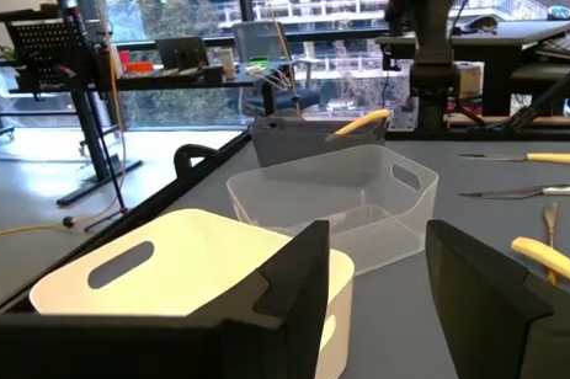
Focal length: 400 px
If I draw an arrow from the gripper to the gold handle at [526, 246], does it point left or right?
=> Right
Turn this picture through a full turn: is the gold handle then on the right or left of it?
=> Right
